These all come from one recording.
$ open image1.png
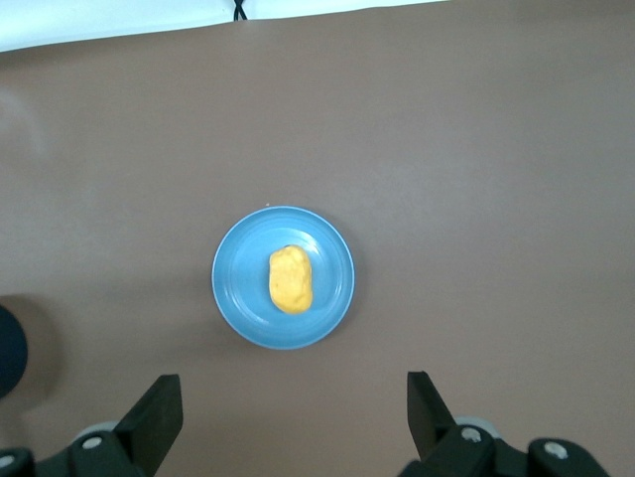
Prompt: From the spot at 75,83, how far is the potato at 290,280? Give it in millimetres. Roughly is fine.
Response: about 428 mm

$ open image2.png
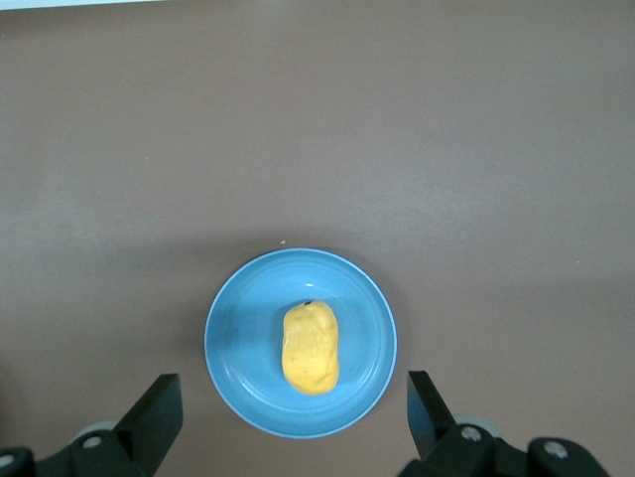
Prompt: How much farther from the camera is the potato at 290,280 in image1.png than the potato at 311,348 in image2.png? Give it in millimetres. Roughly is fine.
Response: 136 mm

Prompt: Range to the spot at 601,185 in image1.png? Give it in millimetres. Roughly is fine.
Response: about 537 mm

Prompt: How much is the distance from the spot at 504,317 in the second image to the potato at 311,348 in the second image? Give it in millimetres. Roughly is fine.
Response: about 212 mm

